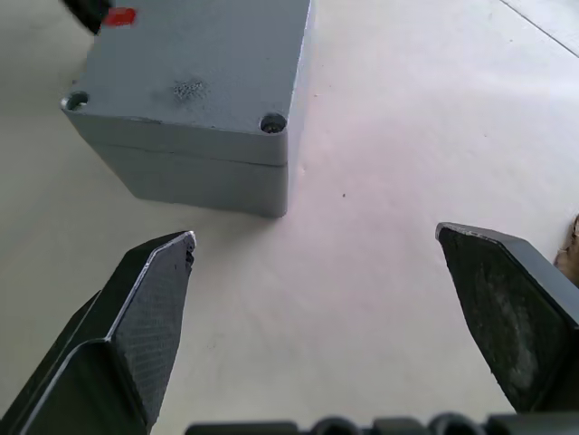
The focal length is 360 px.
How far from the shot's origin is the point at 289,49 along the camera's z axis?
112 millimetres

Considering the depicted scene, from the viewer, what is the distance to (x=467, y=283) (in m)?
0.086

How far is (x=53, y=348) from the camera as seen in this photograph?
0.185ft

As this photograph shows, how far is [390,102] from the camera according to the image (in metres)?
0.174

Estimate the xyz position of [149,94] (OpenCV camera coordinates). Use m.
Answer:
(-0.043, -0.037, 0.108)

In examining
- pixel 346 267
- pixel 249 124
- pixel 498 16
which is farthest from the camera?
pixel 498 16

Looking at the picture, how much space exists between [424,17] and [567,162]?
11.0 centimetres

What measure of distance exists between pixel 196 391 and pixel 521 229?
0.140 meters

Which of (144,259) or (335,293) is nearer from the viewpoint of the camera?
(144,259)

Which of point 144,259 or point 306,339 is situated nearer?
point 144,259

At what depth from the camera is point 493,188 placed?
153 mm

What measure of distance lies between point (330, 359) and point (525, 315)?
72 millimetres

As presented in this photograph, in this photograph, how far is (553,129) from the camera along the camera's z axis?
6.57 inches

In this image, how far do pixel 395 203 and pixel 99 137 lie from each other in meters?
0.115

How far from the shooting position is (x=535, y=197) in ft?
0.496

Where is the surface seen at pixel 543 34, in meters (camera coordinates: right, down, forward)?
(0.143, -0.101, 0.195)

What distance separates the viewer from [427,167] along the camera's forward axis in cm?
15.9

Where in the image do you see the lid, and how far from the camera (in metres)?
[194, 73], 0.111 metres
